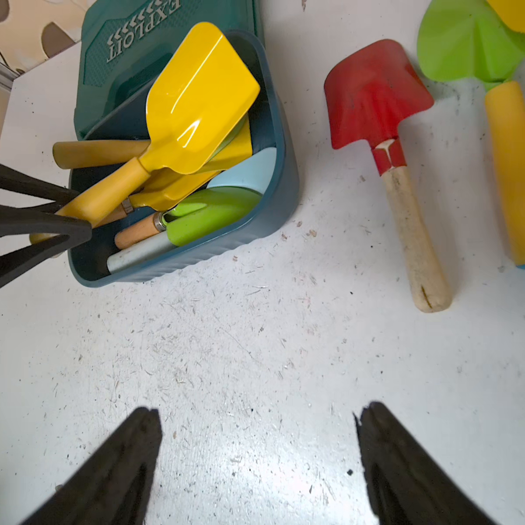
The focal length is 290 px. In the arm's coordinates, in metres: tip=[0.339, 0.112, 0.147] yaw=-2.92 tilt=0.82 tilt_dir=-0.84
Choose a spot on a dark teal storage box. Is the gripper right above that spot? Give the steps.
Dark teal storage box: pixel (124, 124)
Where the gripper would land: (343, 372)
Offset right in the image ~ -0.196 m
Offset up in the image ~ 0.221 m
Image right, in the arm's axes = (cos(yaw), sin(yaw)) = (cos(-2.92), sin(-2.92)) = (-0.976, -0.220)
Image up, in the arm's axes = (-sin(yaw), cos(yaw)) = (0.220, -0.976)
Move = offset right * image right + offset up * image up = -0.196 * (-0.976, -0.220) + 0.221 * (0.220, -0.976) = (0.240, -0.173) m
Target = tip + move = (0.339, 0.112) + (0.240, -0.173) = (0.579, -0.061) m
Distance to move = sqrt(0.240**2 + (-0.173)**2) = 0.296 m
Lined up (within 0.02 m)? 0.296 >= 0.02, so no
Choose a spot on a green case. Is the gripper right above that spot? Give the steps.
Green case: pixel (133, 33)
Where the gripper would land: (343, 372)
Offset right in the image ~ -0.191 m
Offset up in the image ~ 0.321 m
Image right, in the arm's axes = (cos(yaw), sin(yaw)) = (cos(-2.92), sin(-2.92)) = (-0.976, -0.220)
Image up, in the arm's axes = (-sin(yaw), cos(yaw)) = (0.220, -0.976)
Move = offset right * image right + offset up * image up = -0.191 * (-0.976, -0.220) + 0.321 * (0.220, -0.976) = (0.257, -0.271) m
Target = tip + move = (0.339, 0.112) + (0.257, -0.271) = (0.596, -0.159) m
Distance to move = sqrt(0.257**2 + (-0.271)**2) = 0.373 m
Lined up (within 0.02 m)? 0.373 >= 0.02, so no
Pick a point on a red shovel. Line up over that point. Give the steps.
Red shovel: pixel (375, 92)
Where the gripper would land: (343, 372)
Offset right in the image ~ 0.040 m
Offset up in the image ~ 0.184 m
Image right, in the arm's axes = (cos(yaw), sin(yaw)) = (cos(-2.92), sin(-2.92)) = (-0.976, -0.220)
Image up, in the arm's axes = (-sin(yaw), cos(yaw)) = (0.220, -0.976)
Move = offset right * image right + offset up * image up = 0.040 * (-0.976, -0.220) + 0.184 * (0.220, -0.976) = (0.001, -0.188) m
Target = tip + move = (0.339, 0.112) + (0.001, -0.188) = (0.340, -0.076) m
Distance to move = sqrt(0.001**2 + (-0.188)**2) = 0.188 m
Lined up before moving (within 0.02 m)? 0.188 >= 0.02, so no
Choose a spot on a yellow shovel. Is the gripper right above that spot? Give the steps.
Yellow shovel: pixel (206, 88)
Where the gripper would land: (343, 372)
Offset right in the image ~ -0.072 m
Offset up in the image ~ 0.191 m
Image right, in the arm's axes = (cos(yaw), sin(yaw)) = (cos(-2.92), sin(-2.92)) = (-0.976, -0.220)
Image up, in the arm's axes = (-sin(yaw), cos(yaw)) = (0.220, -0.976)
Move = offset right * image right + offset up * image up = -0.072 * (-0.976, -0.220) + 0.191 * (0.220, -0.976) = (0.112, -0.171) m
Target = tip + move = (0.339, 0.112) + (0.112, -0.171) = (0.451, -0.059) m
Distance to move = sqrt(0.112**2 + (-0.171)**2) = 0.204 m
Lined up (within 0.02 m)? 0.204 >= 0.02, so no
